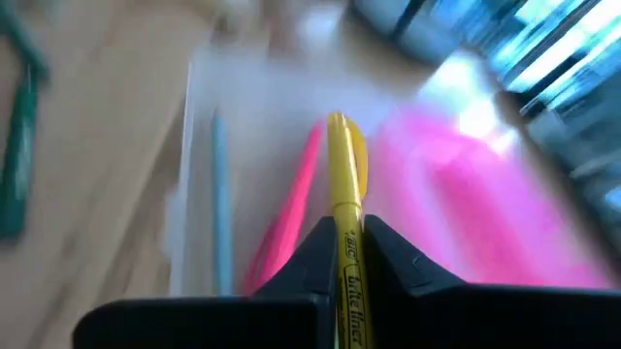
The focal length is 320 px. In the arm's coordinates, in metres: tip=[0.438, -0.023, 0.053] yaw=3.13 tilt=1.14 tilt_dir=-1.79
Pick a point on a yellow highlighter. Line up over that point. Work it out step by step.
Yellow highlighter: pixel (345, 160)
Spot straight below the gripper: (344, 229)
Offset right in the picture ≈ -0.002 m
Offset up in the picture ≈ 0.024 m
Picture right, in the arm's axes = (cos(yaw), sin(yaw)) = (cos(3.13), sin(3.13)) = (-1.000, 0.012)
Picture up, in the arm's axes = (-sin(yaw), cos(yaw)) = (-0.012, -1.000)
Move = offset right · picture right + offset up · picture up = -0.002 · (-1.000, 0.012) + 0.024 · (-0.012, -1.000) = (0.002, -0.024) m
New position = tip + move = (0.438, -0.023) + (0.002, -0.024) = (0.440, -0.047) m
Distance to move = √(0.002² + (-0.024)²) = 0.024 m
Lined up before moving (within 0.02 m)? 0.024 ≥ 0.02, so no
